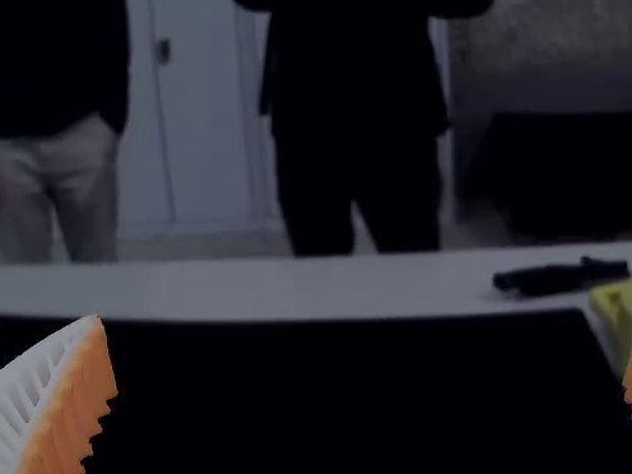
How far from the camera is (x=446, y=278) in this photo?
0.998 metres

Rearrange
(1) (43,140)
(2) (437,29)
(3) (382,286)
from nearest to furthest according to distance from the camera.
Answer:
(3) (382,286) → (1) (43,140) → (2) (437,29)

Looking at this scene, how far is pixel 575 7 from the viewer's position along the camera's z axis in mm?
3645

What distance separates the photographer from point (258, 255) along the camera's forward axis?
3.463 meters

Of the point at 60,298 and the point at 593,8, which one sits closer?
the point at 60,298

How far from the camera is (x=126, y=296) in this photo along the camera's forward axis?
1.017m

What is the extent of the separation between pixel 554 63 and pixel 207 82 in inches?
77.30

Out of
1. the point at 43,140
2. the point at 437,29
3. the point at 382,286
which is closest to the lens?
the point at 382,286

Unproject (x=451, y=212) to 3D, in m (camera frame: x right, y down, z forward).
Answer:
(0.737, -0.135, 3.802)

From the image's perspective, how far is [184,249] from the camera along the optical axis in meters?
3.649

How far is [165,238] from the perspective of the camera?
3.821 metres

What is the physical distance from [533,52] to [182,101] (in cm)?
198.0

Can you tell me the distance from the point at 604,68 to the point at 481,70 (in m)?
0.758

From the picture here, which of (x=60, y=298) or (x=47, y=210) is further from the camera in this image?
(x=47, y=210)

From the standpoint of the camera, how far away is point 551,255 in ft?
3.452

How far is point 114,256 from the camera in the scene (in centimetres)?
182.7

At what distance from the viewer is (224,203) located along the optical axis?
378.7 centimetres

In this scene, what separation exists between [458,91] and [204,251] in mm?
1673

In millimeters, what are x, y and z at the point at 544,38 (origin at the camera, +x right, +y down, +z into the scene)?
(1300, -1137, 3733)

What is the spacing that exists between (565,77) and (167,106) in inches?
88.59

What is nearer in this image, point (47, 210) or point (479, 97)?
point (47, 210)

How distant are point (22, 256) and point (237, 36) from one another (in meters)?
2.114

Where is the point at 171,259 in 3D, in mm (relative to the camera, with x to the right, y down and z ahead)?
(-733, 114, 3502)
